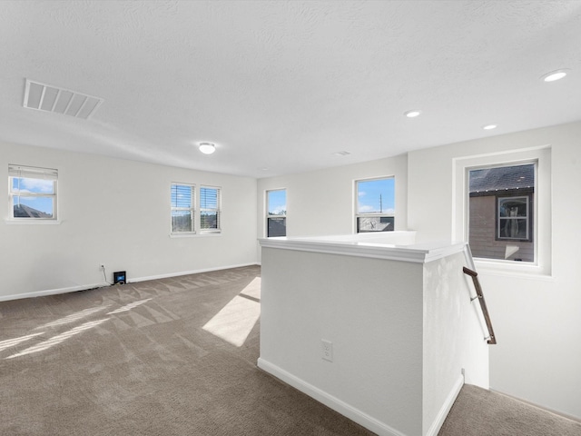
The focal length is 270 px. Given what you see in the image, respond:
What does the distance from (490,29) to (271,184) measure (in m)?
6.02

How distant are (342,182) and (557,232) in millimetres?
3477

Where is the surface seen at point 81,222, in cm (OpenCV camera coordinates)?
(-375, 9, 486)

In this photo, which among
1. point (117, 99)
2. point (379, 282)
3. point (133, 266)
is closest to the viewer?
point (379, 282)

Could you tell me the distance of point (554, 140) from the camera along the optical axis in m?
3.33

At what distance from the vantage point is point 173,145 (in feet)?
14.2

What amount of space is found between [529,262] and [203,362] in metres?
4.27

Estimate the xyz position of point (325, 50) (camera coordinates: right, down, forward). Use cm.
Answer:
(24, -117, 189)

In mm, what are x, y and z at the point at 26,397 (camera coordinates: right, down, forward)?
(-1902, 1293, 1956)

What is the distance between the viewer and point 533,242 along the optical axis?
144 inches

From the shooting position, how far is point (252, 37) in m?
1.76

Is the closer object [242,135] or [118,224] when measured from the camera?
[242,135]

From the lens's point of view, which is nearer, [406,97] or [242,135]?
[406,97]

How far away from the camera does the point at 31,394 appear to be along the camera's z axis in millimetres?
1987

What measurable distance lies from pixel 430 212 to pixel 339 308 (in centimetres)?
324

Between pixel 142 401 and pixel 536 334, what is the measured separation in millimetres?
4406

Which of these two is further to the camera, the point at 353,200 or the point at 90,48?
the point at 353,200

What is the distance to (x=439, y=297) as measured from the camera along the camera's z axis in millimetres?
1666

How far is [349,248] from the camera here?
1740 millimetres

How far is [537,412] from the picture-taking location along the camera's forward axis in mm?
1808

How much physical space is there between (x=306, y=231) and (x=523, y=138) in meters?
4.27

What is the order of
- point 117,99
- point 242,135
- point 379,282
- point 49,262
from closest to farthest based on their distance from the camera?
point 379,282 → point 117,99 → point 242,135 → point 49,262

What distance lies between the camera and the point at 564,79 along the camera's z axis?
2270 millimetres
